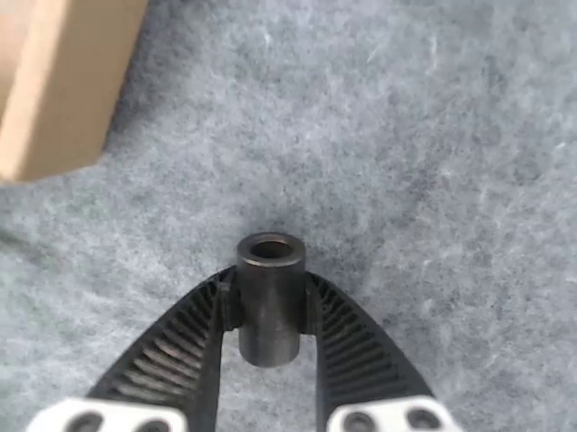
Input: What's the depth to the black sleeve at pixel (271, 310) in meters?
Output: Around 0.109 metres.
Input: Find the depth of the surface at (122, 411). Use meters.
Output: Around 0.075 metres.
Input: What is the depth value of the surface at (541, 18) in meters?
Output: Around 0.117 metres.
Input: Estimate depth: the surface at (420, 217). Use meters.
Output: Around 0.125 metres.
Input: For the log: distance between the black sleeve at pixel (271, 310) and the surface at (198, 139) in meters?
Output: Around 0.055 metres.
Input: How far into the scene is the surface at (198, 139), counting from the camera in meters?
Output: Around 0.121 metres.
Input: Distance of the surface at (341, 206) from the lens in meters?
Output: Around 0.125 metres.
